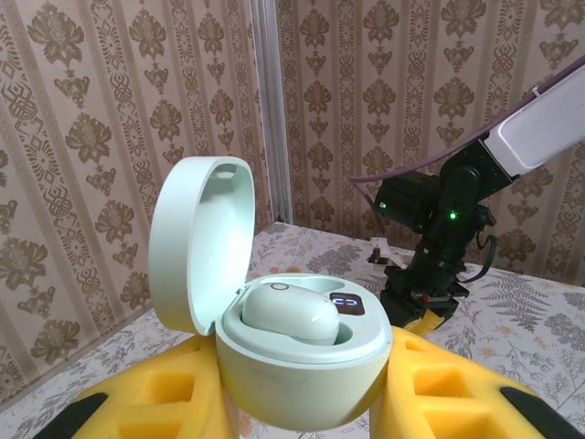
Where in 3D space is the earbud, relative to the camera? Use the camera axes x right, y down, z forward and give the answer in millimeters. (1, 21, 79)
Give the 3D coordinates of the lid relative to the camera origin, in millimeters, with the axis convention x right, y down, z forward. (-22, 2, 75)
